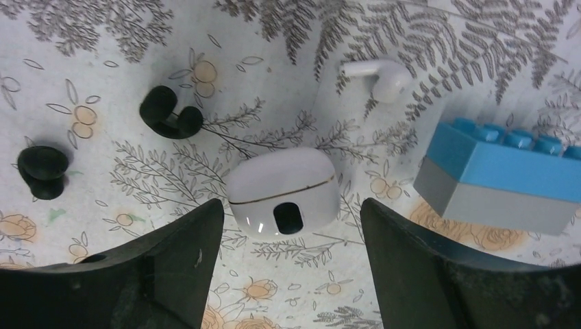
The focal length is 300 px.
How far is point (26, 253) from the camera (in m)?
0.17
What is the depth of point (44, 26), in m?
0.12
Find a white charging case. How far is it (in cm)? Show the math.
Location: (281, 184)
Edges: (232, 209), (336, 179)
Apparent size = √((336 - 232)² + (209 - 179)²) = 108 px
Real size ≈ 4.8 cm
Distance from the camera = focal length × real size / apparent size = 300 × 4.8 / 108 = 13.3 cm
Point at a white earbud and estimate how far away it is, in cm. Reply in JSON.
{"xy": [392, 72], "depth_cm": 12.9}
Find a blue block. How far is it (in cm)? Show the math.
Location: (485, 164)
Edges: (501, 189), (513, 136)
Apparent size = √((513 - 501)² + (189 - 136)²) = 54 px
Real size ≈ 2.3 cm
Distance from the camera = focal length × real size / apparent size = 300 × 2.3 / 54 = 12.8 cm
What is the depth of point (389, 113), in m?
0.15
